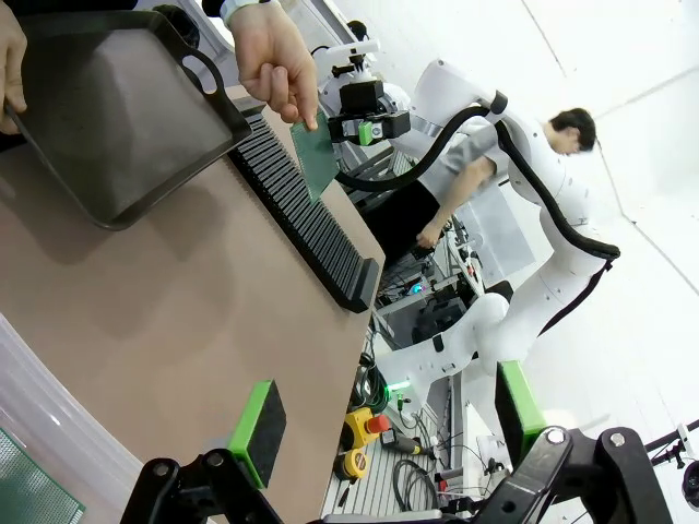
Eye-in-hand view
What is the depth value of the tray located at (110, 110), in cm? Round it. Approx. 42 cm.
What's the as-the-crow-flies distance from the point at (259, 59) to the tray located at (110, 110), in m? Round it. Approx. 0.22 m.
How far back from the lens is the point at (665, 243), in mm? Approx. 2980 mm.
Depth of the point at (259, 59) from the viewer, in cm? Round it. Approx. 38 cm.
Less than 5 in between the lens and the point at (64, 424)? Nope.
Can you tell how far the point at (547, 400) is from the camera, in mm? Approx. 2652 mm.
